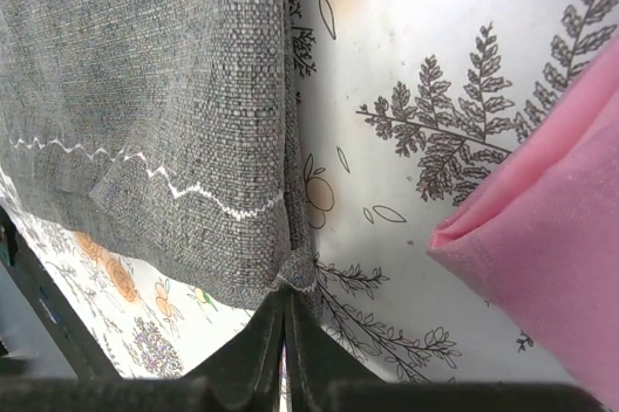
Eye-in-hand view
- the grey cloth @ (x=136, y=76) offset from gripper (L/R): left: 0.051 meters
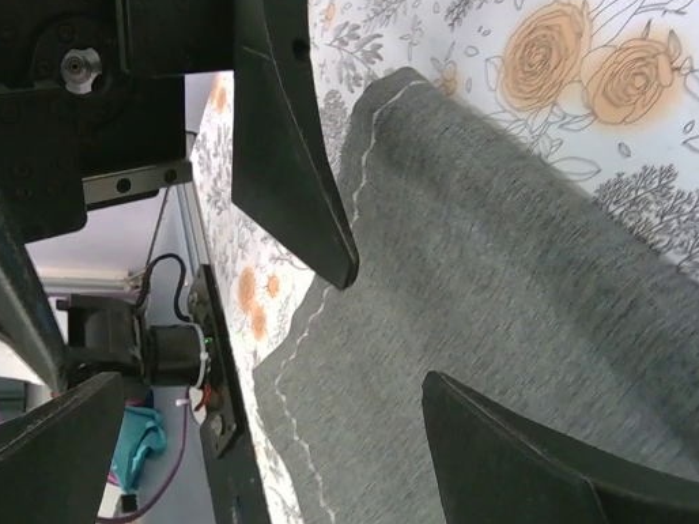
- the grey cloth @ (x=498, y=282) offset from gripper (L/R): right: 0.089 meters
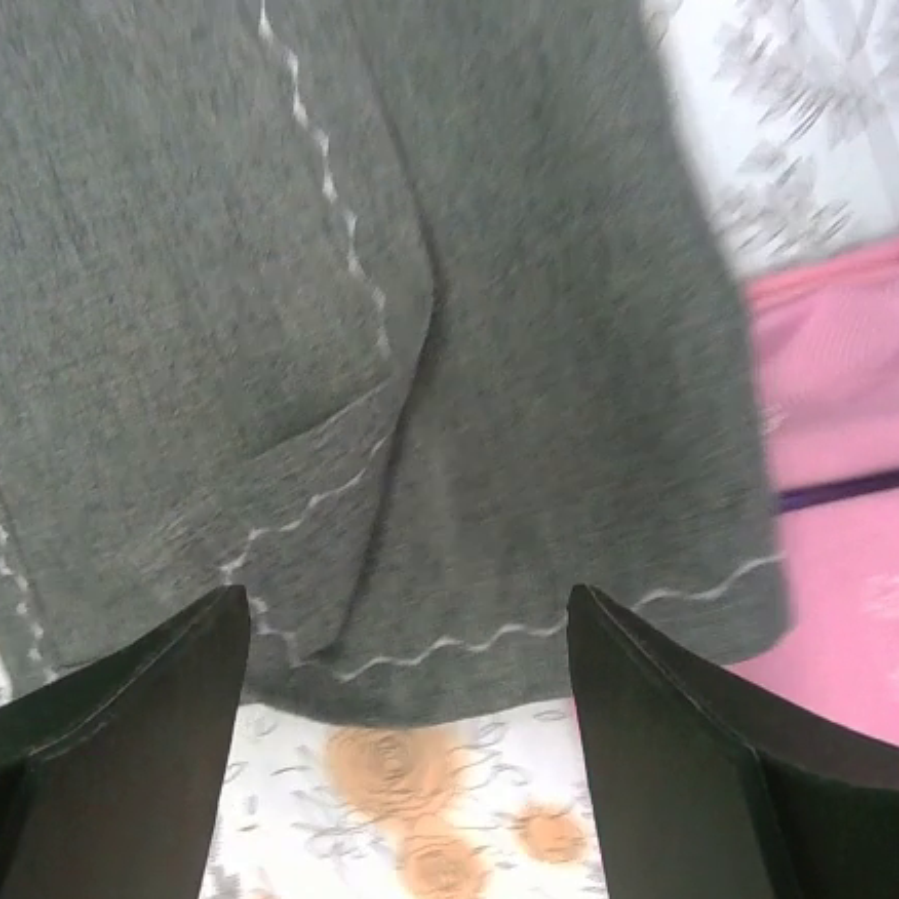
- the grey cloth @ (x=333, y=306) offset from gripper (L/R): left: 0.023 meters
